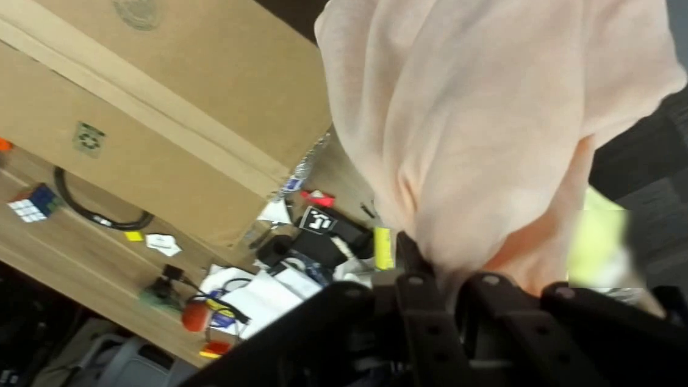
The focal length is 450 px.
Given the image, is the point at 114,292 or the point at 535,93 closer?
the point at 535,93

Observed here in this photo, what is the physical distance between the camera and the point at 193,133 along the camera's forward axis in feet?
1.81

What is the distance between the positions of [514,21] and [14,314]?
101.10 inches

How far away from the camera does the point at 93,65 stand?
50.5cm

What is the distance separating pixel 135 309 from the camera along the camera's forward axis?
128.9 cm

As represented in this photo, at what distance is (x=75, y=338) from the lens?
218.9cm

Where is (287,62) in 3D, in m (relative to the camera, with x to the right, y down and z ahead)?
(-0.060, -0.140, 0.482)

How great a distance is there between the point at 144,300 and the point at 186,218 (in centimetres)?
67.4

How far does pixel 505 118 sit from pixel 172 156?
1.686ft

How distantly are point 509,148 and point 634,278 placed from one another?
102.6 cm

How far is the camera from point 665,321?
0.356ft

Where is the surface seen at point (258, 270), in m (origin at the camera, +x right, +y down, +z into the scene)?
(-0.211, 0.191, 1.112)

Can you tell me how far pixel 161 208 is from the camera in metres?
0.64

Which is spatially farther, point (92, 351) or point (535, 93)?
point (92, 351)

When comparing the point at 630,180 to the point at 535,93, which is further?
the point at 630,180

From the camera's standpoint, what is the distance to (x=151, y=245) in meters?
1.11

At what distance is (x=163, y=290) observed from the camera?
119.2 centimetres

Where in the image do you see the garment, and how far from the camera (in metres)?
(491, 102), 0.145 metres
